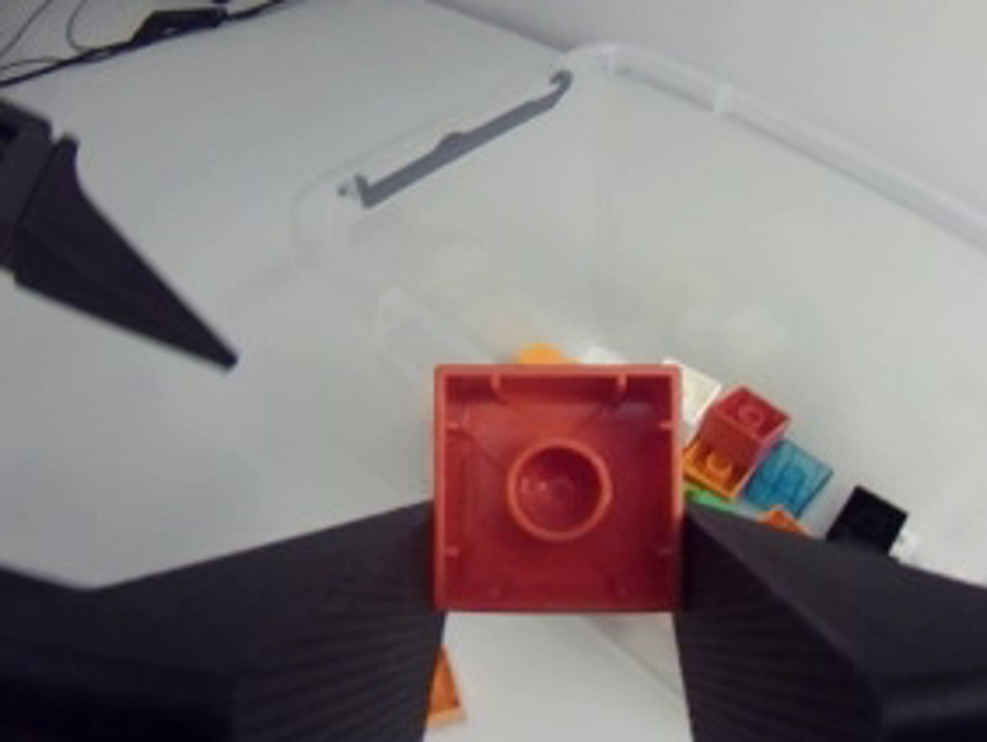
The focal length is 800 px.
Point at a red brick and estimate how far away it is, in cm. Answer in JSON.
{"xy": [554, 491], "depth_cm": 10.1}
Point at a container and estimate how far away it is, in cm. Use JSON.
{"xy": [887, 194], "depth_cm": 29.7}
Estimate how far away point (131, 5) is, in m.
0.862
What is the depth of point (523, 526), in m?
0.097
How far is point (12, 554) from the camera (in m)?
0.346
